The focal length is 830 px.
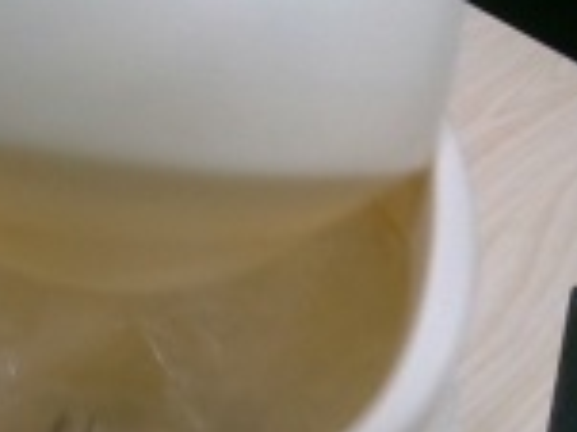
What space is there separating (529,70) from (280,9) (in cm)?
47.0

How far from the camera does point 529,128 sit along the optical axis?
1.670 feet

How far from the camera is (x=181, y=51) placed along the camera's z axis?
11.7cm

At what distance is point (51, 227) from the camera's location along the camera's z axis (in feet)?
0.492

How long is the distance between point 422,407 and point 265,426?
90 millimetres

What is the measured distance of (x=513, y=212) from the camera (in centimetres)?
44.4

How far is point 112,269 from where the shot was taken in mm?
172

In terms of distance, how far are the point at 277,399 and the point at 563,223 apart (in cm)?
27.0

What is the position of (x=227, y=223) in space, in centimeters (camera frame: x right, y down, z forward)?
(-1.1, 0.1, 14.2)

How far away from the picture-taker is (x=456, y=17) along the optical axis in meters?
0.138

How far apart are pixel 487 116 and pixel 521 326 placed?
16.4 centimetres

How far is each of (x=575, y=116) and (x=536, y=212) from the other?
10.9 cm

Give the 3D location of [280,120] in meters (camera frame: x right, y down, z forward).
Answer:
(-0.002, -0.014, 0.124)

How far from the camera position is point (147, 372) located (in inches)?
9.61

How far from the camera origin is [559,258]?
426mm

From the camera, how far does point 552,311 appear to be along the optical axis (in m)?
0.395

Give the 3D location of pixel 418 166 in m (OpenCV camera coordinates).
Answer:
(0.021, -0.008, 0.147)

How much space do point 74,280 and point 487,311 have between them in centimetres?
24.5
